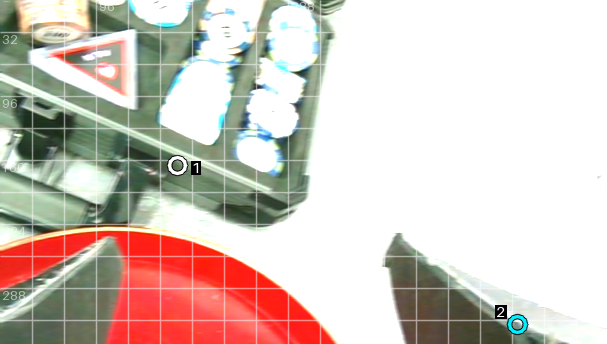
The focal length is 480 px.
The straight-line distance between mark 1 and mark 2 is 23.6 centimetres.
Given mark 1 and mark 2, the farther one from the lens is mark 1.
